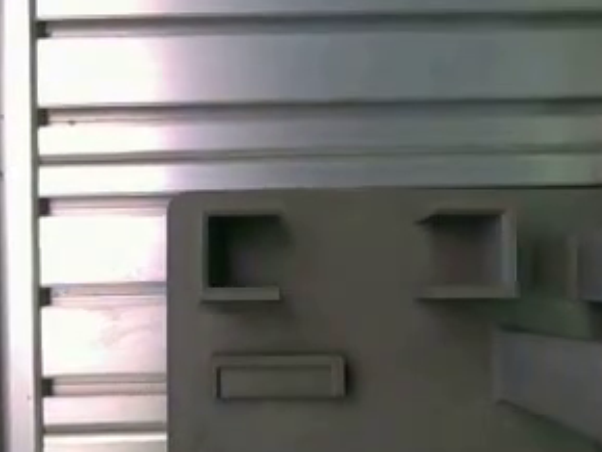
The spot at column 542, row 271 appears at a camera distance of 37.0 centimetres.
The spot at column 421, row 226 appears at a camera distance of 36.7 centimetres.
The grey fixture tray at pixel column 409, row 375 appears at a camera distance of 36.2 centimetres.
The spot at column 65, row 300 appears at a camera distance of 36.1 centimetres.
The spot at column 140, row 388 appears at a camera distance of 36.0 centimetres.
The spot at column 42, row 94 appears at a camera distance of 36.6 centimetres.
